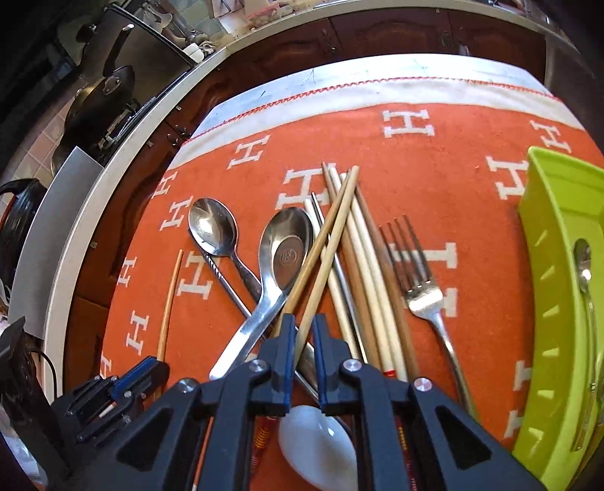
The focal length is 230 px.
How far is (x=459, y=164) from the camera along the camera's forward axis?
13.4 centimetres

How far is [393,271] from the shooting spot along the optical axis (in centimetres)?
12.5

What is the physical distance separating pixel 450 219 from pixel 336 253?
0.257 ft

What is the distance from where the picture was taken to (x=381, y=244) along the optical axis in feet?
0.44

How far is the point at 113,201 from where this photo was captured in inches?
12.03

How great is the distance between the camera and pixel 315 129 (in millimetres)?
211

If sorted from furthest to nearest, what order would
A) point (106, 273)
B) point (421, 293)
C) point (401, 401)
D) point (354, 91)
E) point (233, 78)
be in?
point (233, 78)
point (106, 273)
point (354, 91)
point (421, 293)
point (401, 401)

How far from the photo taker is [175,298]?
0.625 feet

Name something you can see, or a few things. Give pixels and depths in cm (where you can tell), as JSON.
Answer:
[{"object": "pan", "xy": [102, 102]}, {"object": "white ceramic spoon", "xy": [321, 446], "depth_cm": 8.9}, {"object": "wooden chopstick", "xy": [335, 235], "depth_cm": 14.0}, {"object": "fork", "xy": [419, 280], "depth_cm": 11.7}, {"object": "green tray", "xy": [544, 287]}]

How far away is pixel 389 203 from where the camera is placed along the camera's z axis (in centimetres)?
14.5

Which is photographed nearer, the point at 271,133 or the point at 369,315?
the point at 369,315

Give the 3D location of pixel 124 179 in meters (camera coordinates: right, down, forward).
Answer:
(-0.337, -0.152, 0.321)

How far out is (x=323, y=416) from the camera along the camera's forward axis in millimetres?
103

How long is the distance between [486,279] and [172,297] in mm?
248

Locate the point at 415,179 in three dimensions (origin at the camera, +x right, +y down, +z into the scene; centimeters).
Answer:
(8.1, -5.8, 14.4)

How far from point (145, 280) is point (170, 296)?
0.223 feet

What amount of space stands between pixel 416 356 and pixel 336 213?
0.329ft

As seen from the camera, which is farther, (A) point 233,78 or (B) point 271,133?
(A) point 233,78
